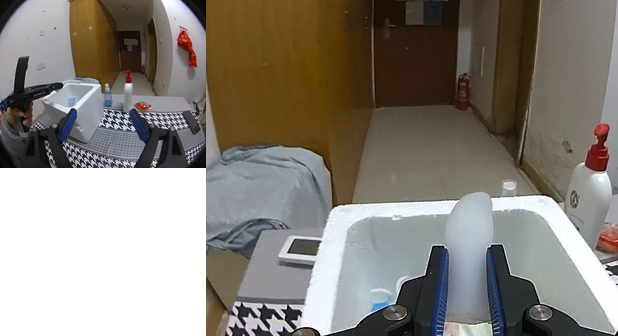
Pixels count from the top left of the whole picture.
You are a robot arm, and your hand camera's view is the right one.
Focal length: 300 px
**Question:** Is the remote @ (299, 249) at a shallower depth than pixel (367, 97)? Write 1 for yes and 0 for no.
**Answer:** 1

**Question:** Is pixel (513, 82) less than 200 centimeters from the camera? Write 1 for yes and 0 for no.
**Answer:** 0

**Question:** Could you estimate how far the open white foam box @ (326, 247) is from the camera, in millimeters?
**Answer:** 190 millimeters

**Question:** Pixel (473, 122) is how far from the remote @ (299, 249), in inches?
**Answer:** 119.1 inches

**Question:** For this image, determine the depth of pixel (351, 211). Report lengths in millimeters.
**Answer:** 227 millimeters

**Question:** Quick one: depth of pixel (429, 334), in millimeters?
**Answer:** 73 millimeters

